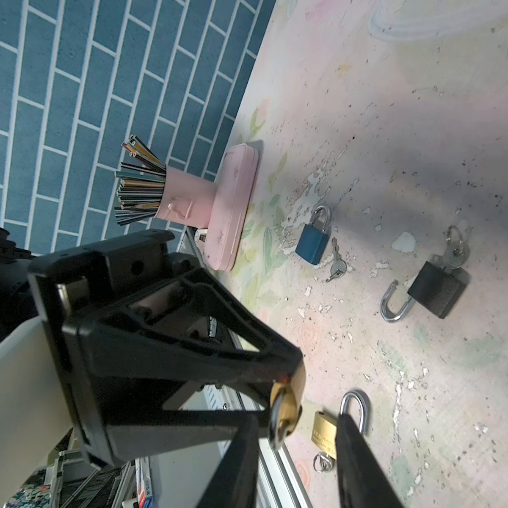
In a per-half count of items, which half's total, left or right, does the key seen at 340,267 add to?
Right

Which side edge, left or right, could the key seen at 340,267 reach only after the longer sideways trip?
Left

